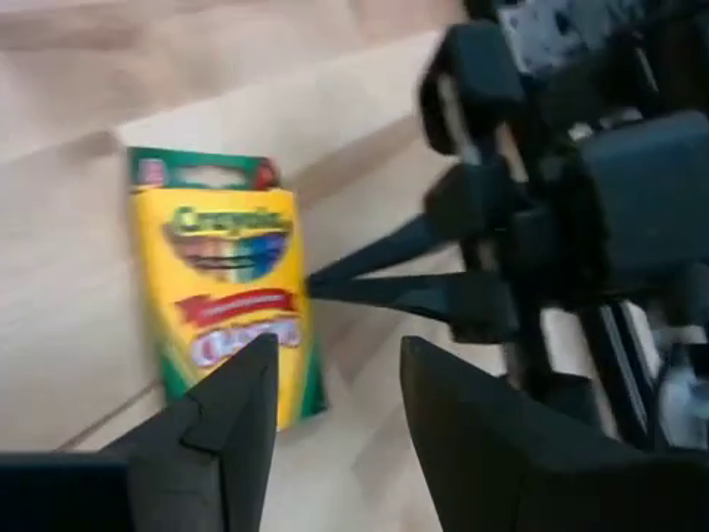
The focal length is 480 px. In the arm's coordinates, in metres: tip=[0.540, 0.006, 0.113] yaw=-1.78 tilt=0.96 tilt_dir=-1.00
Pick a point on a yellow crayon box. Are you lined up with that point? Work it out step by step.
Yellow crayon box: at (211, 209)
Going straight down, the gripper lands at: (158, 369)
Offset right in the image ≈ 0.013 m
Offset up in the image ≈ 0.061 m
Image right, in the arm's axes = (cos(yaw), sin(yaw)) = (cos(-1.78), sin(-1.78)) = (-0.208, -0.978)
Image up, in the arm's axes = (-sin(yaw), cos(yaw)) = (0.978, -0.208)
Move = offset right · image right + offset up · image up = 0.013 · (-0.208, -0.978) + 0.061 · (0.978, -0.208) = (0.057, -0.025) m
Target = tip + move = (0.540, 0.006) + (0.057, -0.025) = (0.597, -0.019) m
Distance to move = √(0.057² + (-0.025)²) = 0.062 m
Lined up (within 0.02 m)? 0.062 ≥ 0.02, so no
